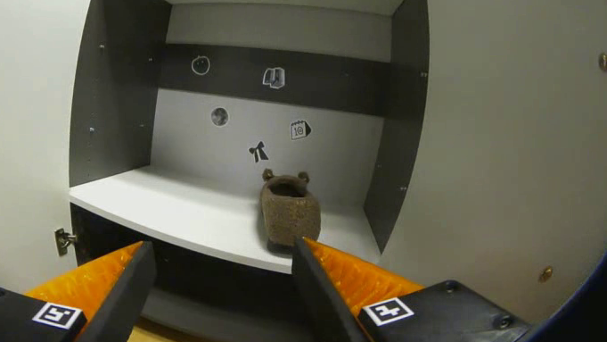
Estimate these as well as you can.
the surface at (70, 158) depth = 13 in
the surface at (289, 302) depth = 20 in
the surface at (203, 283) depth = 20 in
the surface at (344, 297) depth = 4 in
the surface at (267, 245) depth = 15 in
the surface at (86, 296) depth = 3 in
sensor-to-surface at (143, 203) distance = 16 in
